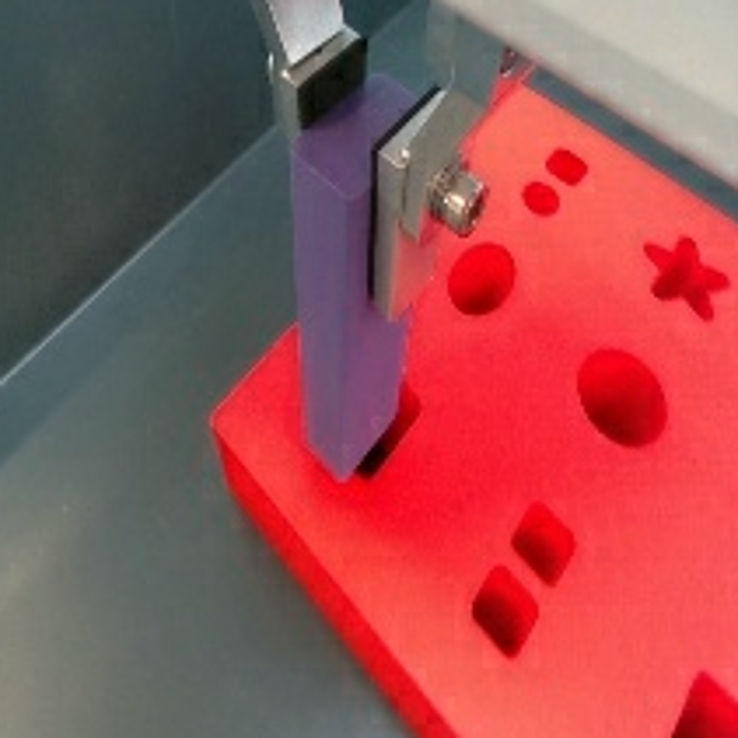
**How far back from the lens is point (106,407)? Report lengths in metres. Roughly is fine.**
approximately 0.27 m

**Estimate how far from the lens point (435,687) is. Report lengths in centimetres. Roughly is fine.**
approximately 18 cm

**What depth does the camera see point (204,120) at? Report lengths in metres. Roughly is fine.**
approximately 0.32 m

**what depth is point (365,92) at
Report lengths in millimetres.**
approximately 133 mm

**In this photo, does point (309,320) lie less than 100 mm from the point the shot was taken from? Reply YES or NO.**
NO

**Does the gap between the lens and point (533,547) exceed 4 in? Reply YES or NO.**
YES

